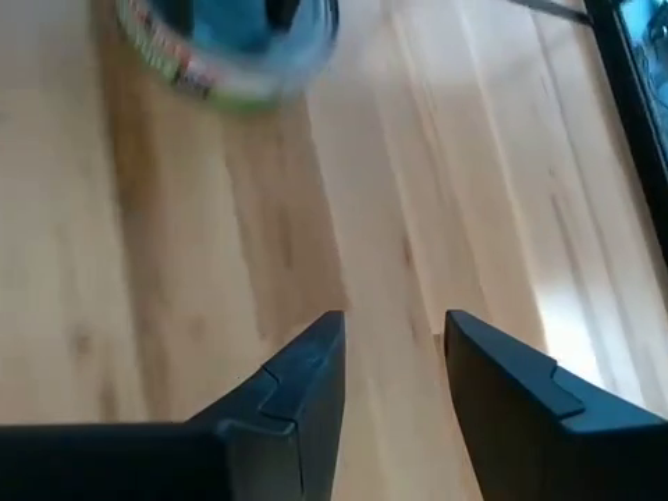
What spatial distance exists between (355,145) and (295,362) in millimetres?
165

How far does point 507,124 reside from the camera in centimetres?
29.5

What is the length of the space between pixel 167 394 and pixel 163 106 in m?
0.11

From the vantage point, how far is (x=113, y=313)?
0.15 m

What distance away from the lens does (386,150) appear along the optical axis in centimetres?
23.5

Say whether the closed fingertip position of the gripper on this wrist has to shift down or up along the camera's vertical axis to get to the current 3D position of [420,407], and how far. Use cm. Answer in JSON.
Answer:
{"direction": "down", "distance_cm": 5.4}

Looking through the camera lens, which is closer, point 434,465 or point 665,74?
point 434,465

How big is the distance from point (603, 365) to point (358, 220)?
201 mm

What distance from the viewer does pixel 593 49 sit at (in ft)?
1.27

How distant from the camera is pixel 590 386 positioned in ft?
0.22

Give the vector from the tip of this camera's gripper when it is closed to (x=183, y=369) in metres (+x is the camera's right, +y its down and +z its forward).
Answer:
(-0.070, 0.023, 0.053)

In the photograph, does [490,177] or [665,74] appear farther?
[665,74]

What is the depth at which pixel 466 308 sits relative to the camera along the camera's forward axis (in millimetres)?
237

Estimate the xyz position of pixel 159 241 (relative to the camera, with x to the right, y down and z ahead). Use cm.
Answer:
(-6.3, -0.3, 16.8)

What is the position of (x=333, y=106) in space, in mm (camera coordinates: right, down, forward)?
(0, -71, 224)

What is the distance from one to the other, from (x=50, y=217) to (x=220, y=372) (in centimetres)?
7.7

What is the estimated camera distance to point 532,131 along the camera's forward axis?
308 millimetres

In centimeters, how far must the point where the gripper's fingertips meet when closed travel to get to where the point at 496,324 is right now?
15.7

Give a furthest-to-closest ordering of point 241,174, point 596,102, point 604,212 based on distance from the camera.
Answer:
1. point 596,102
2. point 604,212
3. point 241,174

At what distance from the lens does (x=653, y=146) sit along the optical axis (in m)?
0.37

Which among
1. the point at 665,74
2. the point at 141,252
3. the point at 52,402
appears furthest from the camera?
the point at 665,74

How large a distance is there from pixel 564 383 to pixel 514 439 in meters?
0.01

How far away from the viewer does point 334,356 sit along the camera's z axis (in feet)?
0.27

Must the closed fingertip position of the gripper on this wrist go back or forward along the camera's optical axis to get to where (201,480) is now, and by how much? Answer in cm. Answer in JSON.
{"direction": "back", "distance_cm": 7.2}

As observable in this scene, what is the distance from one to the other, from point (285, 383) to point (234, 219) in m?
0.12

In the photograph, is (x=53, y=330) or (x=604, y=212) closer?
(x=53, y=330)

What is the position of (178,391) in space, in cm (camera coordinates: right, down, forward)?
(-5.4, 4.9, 15.9)
